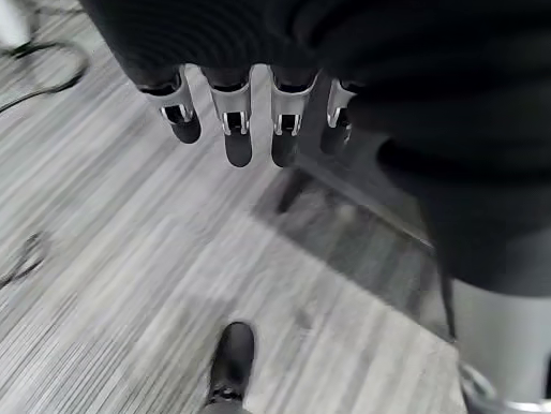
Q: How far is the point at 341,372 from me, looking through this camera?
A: 62.0cm from the camera.
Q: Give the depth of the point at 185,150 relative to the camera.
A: 70.5cm from the camera.
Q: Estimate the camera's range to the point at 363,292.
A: Roughly 67.6cm from the viewpoint.
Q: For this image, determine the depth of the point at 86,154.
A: Estimated at 67.1cm.
